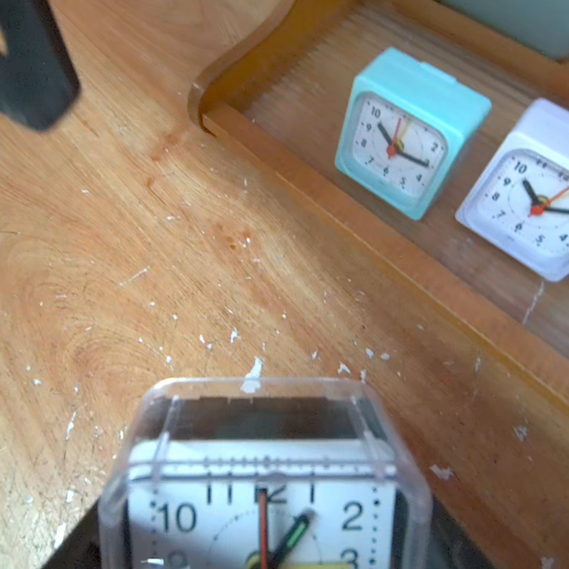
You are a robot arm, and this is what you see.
[request] Sweeping across the picture rightward, which of the white square clock seen at (568, 182) or the teal clock seen at (415, 117) gets touched last?
[reply] the white square clock
[request] After rotating the image a quarter turn to the left, would the teal clock seen at (415, 117) sit below or above the white square clock seen at (568, 182)?
[reply] below
